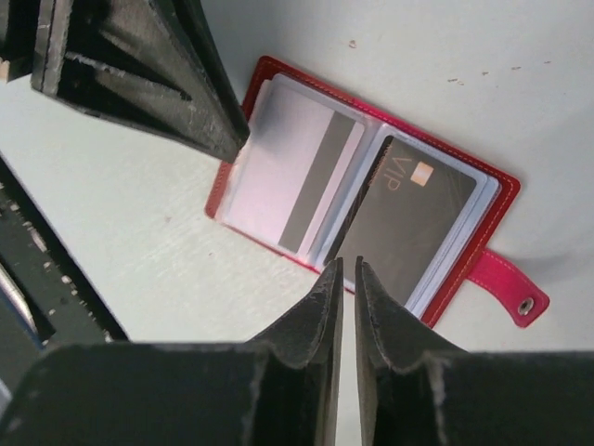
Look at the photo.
**Question:** To move the red card holder at (481, 268) toward the middle of the image, do I slide it left or right?
**Answer:** left

**Question:** Would nudging the camera rightward bring the grey VIP card at (416, 190) closer to the middle of the view?
**Answer:** yes

**Question:** If the photo were rotated a quarter turn clockwise, would the red card holder at (481, 268) end up nearer the top or bottom?
**Answer:** bottom

